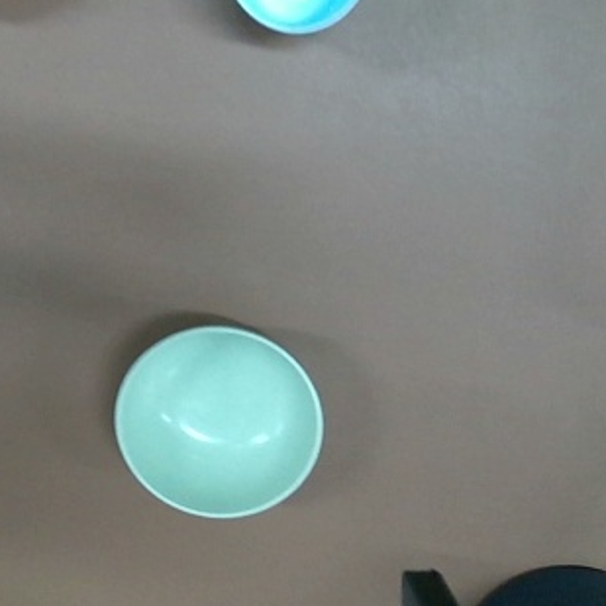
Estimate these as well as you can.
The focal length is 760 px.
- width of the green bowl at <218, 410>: 13.8 centimetres
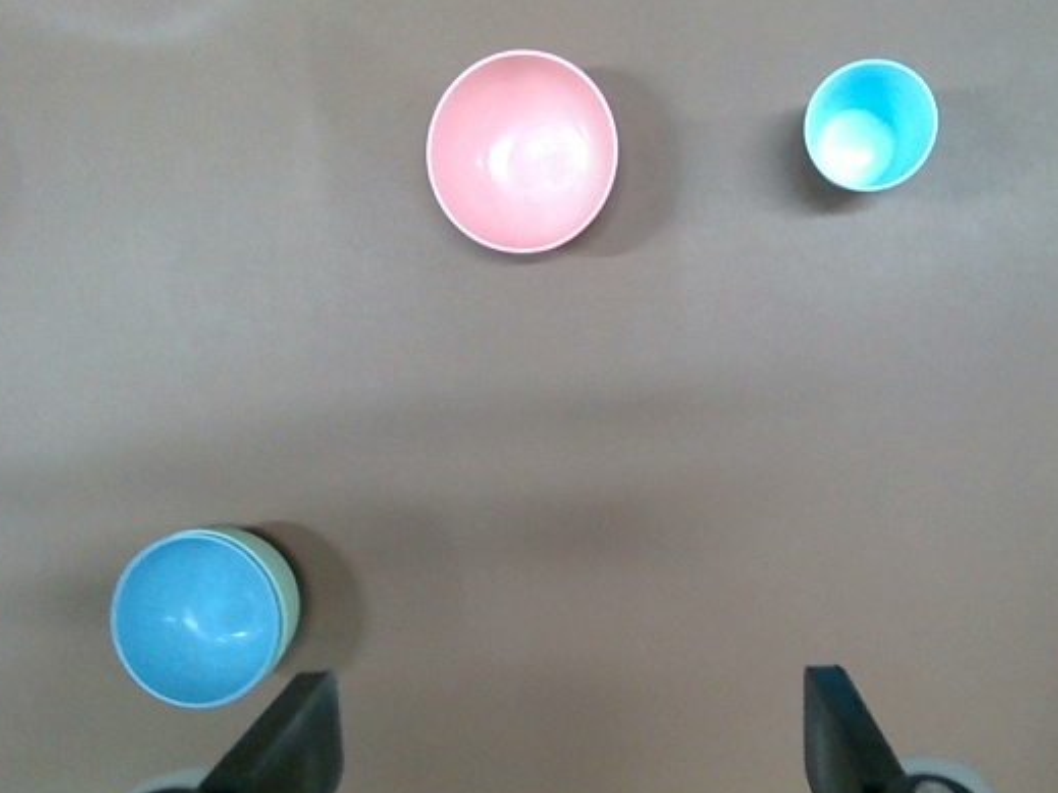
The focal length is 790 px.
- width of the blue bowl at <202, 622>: 14.1 centimetres
